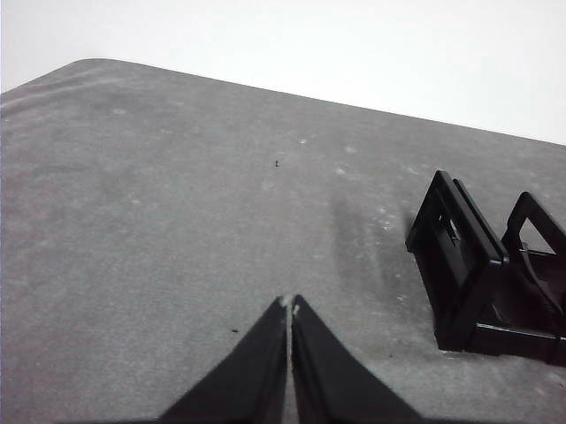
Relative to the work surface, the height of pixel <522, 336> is 1.8 cm.
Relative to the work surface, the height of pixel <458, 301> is 3.7 cm.
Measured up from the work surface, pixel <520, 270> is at 1.5 cm.
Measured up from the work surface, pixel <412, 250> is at 0.0 cm.
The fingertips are 11.8 cm off the work surface.
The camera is 20.9 cm above the work surface.
